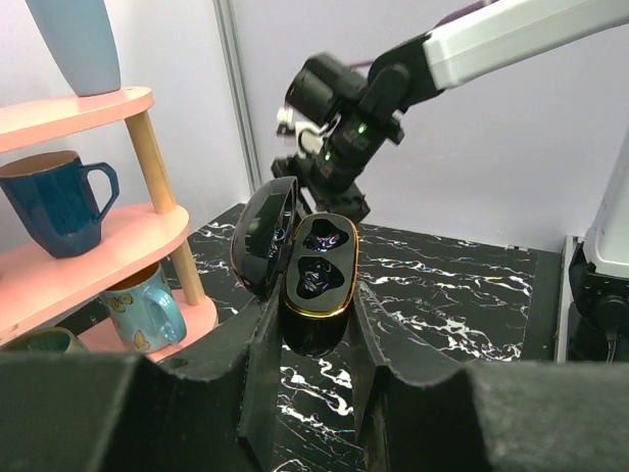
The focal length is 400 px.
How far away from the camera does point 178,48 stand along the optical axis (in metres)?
0.802

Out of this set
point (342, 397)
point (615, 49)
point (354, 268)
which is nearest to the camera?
point (354, 268)

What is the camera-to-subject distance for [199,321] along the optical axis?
607 mm

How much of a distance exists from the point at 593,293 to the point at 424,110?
0.468m

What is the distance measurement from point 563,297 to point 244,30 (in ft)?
2.678

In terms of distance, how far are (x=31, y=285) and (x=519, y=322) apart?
24.81 inches

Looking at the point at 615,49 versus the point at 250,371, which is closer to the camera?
the point at 250,371

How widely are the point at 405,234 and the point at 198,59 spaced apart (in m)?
0.574

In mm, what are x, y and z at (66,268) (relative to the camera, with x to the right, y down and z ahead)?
(-286, 37, 459)

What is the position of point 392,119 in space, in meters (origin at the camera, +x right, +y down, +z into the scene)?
(0.085, -0.127, 0.433)

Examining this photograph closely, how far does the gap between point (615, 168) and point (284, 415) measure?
17.94 inches

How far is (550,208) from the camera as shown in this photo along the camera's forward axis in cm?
74.2

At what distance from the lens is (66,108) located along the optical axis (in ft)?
1.366

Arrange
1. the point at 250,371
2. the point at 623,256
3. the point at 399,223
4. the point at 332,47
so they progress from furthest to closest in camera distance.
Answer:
1. the point at 399,223
2. the point at 332,47
3. the point at 623,256
4. the point at 250,371

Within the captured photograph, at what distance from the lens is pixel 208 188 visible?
94.9 centimetres

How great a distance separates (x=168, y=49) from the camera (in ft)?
2.569

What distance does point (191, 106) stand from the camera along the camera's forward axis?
85.7 cm

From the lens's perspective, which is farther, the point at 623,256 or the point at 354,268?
the point at 623,256

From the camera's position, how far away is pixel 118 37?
693 millimetres

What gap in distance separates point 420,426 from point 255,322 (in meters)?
0.056

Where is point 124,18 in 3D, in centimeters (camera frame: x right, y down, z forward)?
(-33.1, -37.8, 69.4)

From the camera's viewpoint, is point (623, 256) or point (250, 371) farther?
point (623, 256)

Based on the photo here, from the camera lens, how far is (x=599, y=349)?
458 mm
